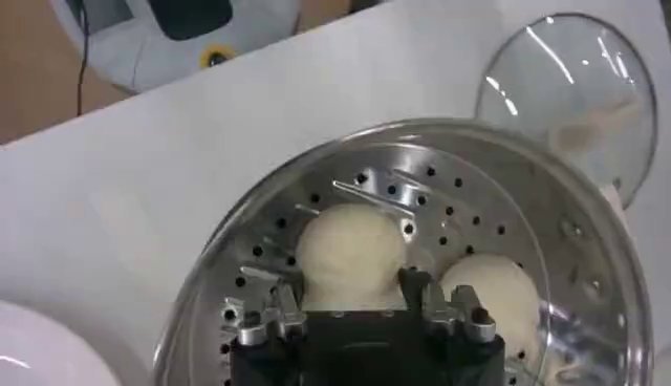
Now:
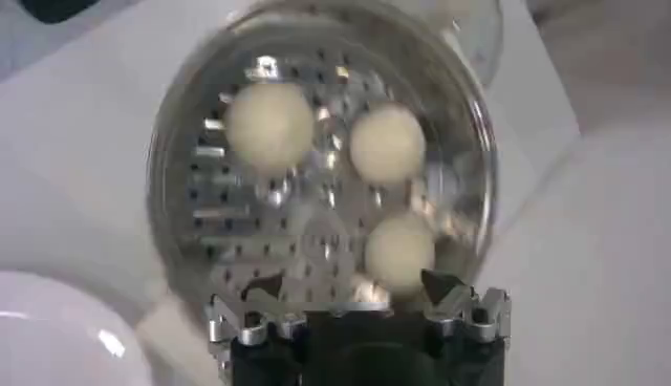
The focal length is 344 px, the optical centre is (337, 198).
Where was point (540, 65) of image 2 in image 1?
out of view
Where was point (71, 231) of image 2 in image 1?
[108, 275]
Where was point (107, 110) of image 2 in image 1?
[180, 158]
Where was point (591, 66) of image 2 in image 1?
out of view
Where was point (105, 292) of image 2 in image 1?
[120, 348]
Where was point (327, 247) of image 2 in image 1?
out of view
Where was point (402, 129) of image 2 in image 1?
[514, 302]
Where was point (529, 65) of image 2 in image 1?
out of view
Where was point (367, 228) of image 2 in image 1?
out of view
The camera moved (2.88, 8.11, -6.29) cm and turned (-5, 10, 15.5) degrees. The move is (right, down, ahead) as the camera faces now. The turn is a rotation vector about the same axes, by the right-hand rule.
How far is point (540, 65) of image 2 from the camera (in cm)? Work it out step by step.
In image 1: out of view, so can't triangulate
Estimated depth: about 65.4 cm
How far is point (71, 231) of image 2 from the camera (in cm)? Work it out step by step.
In image 1: (108, 275)
Lens distortion: small
Corrected for the turn = (108, 275) rotated by (5, -10, -15.5) degrees = (48, 326)
Disparity in y = 326 - 231 = 95 px
Pixels from centre = 326 - 198 = 128 px
Depth = (focal length * move down - pixels from centre * move ahead) / disparity = (344 * 8.11 - 128 * (-6.29)) / 95 = (2789.84 - (-805.12)) / 95 = 3594.96 / 95 = 37.8 cm
